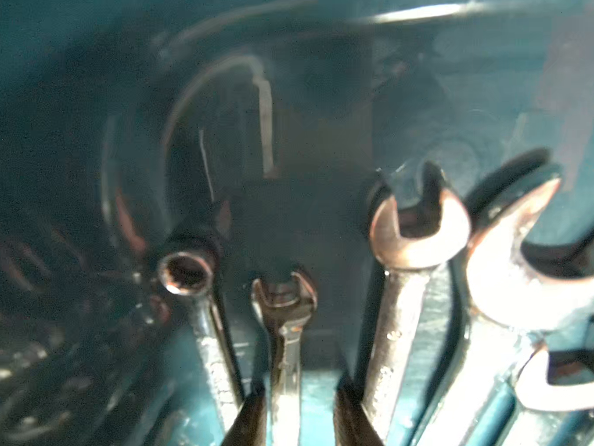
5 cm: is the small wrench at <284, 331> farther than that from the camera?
Yes
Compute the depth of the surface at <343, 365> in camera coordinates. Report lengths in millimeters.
About 84 mm.
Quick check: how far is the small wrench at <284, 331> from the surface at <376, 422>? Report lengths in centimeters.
About 4.1 cm.
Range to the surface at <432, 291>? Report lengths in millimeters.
The camera is 70 mm from the surface at <432, 291>.
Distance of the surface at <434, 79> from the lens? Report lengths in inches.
Maybe 2.1 in.
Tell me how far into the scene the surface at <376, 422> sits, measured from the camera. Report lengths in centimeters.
Roughly 8.5 cm.
